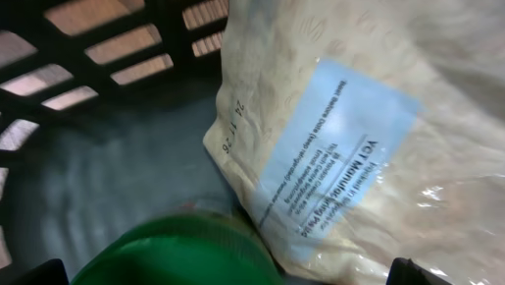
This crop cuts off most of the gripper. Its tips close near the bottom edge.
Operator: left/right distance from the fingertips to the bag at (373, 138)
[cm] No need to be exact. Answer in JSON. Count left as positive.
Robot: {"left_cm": -4}
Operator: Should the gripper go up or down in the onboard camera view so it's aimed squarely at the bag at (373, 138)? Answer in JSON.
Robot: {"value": "up"}
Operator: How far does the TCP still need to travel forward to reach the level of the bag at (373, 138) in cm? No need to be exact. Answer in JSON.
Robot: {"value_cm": 2}
